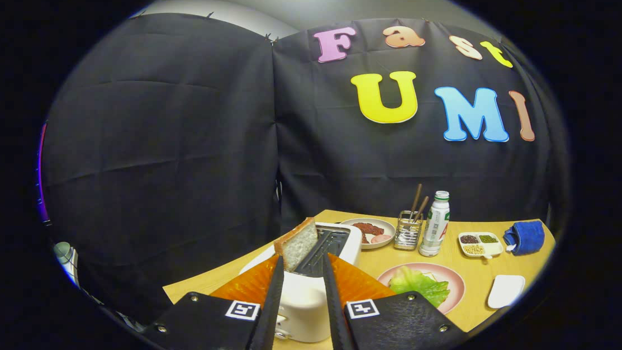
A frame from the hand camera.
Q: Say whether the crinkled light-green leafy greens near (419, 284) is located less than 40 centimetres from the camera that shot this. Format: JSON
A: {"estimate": true}
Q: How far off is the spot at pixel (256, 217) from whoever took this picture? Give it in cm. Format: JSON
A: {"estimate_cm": 84.8}
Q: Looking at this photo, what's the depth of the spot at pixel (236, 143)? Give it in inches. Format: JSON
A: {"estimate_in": 29.7}
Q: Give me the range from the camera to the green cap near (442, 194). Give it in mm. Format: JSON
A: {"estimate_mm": 349}
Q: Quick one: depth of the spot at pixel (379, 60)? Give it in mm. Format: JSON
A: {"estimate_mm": 684}
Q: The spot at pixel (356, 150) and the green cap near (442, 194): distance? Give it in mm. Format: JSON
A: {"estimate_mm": 498}
